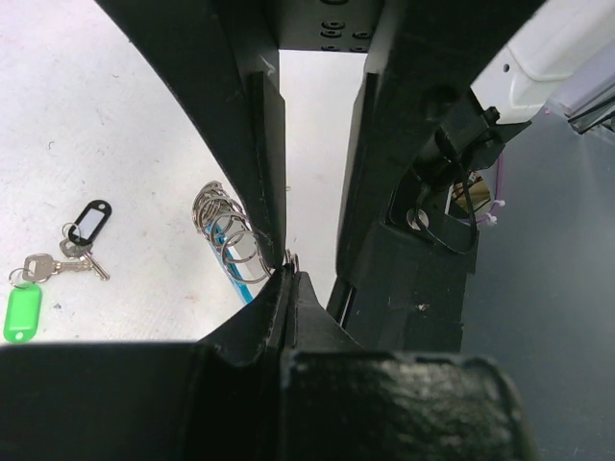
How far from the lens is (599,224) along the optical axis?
56.2 cm

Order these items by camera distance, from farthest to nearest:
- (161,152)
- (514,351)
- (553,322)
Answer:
(553,322)
(514,351)
(161,152)

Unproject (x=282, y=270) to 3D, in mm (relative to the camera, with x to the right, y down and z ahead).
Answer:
(-9, 13, 140)

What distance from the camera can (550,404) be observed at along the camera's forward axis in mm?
419

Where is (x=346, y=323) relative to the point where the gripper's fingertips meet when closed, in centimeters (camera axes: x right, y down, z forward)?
(4.7, 7.4, 23.8)

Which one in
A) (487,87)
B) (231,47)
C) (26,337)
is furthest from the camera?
(487,87)

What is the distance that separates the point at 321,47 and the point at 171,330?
0.935 ft

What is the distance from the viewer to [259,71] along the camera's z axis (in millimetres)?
82

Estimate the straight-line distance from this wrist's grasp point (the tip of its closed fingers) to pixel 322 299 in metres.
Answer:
0.246

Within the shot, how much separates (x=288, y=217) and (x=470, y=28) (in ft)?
1.168

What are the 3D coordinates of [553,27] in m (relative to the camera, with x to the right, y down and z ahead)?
(0.185, -0.155, 0.279)

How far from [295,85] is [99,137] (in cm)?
24.2

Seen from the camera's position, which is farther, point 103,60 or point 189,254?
point 103,60

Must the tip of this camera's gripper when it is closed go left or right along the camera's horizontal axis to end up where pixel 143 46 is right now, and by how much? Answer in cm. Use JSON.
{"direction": "left", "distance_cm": 2.4}

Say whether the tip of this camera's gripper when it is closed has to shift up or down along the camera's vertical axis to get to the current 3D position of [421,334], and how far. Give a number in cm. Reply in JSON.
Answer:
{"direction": "down", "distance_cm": 9.1}

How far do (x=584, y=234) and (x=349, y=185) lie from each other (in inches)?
23.25

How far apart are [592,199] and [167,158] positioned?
0.620 meters

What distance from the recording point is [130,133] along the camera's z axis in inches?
15.54

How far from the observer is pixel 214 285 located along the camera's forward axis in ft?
1.185

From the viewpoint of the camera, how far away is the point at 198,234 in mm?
375

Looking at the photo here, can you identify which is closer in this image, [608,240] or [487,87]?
[487,87]

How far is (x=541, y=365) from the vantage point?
0.436 metres

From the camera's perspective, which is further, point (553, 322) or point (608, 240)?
point (608, 240)

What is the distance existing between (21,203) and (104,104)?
0.133m

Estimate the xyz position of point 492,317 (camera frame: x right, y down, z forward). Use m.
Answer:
(0.220, 0.097, 0.442)

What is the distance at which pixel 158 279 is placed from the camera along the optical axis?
34.8 cm

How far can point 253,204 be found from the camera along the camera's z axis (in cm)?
11.1
